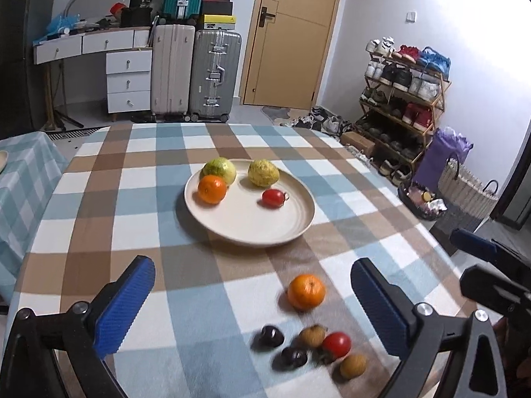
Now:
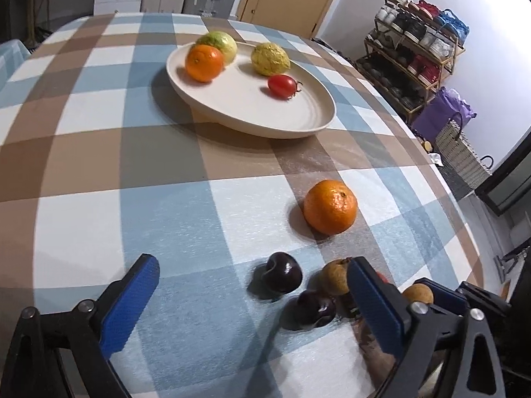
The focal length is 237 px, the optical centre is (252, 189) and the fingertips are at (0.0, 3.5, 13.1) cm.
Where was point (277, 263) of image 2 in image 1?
[266, 331]
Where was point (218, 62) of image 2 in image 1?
[222, 189]
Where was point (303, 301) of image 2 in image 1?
[285, 353]
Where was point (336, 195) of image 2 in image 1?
[306, 285]
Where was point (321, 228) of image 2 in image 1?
[299, 306]
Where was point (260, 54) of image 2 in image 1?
[254, 172]
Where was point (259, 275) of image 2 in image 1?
[257, 339]
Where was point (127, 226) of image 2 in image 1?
[174, 314]
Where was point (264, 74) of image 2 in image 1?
[260, 186]
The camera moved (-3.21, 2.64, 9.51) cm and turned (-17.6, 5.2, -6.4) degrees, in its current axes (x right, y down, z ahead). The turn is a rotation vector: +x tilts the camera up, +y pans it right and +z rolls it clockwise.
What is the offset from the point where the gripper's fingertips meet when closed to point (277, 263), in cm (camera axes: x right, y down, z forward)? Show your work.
In image 1: (266, 331)
Lens distortion: large, but it mostly cancels out here
Corrected for the turn = (266, 331) rotated by (17.6, -5.2, 6.4) degrees = (234, 245)
Parallax in x = 234 - 277 = -43 px
Pixels from centre = 234 - 252 = -18 px
Depth = (focal length * move right - pixels from centre * move ahead) / parallax = (237 * (-3.21) - (-18) * 9.51) / (-43) = (-760.77 - (-171.18)) / (-43) = -589.59 / (-43) = 13.7 cm
Right of the camera ~ 1.5 cm
Down from the camera ~ 4.5 cm
Offset = (right, down, depth) - fingertips = (1.5, 4.5, 13.7) - (0.0, 3.5, 13.1) = (1.5, 1.0, 0.6) cm
Between the fingers? maybe
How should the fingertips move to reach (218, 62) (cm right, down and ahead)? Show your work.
In image 1: (222, 189)
Lens distortion: too large to triangulate
Estimated depth ~ 22.6 cm
Right of the camera ~ -3.6 cm
Down from the camera ~ -13.6 cm
Offset = (right, down, depth) - fingertips = (-3.6, -13.6, 22.6) - (0.0, 3.5, 13.1) = (-3.6, -17.1, 9.5) cm
Between the fingers? no
